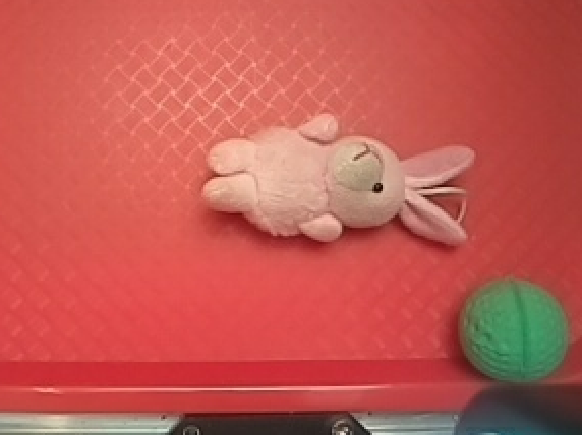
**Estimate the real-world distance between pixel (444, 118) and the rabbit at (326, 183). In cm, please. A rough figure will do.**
7cm

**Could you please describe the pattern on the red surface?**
The red surface has a raised, woven-looking crisscross pattern.

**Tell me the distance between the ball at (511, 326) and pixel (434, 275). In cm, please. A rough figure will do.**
4cm

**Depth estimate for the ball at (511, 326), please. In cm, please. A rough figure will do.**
28cm

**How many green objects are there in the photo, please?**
There is one green object.

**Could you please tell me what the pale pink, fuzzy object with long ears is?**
It is a plush toy rabbit.

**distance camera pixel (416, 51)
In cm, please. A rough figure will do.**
30cm

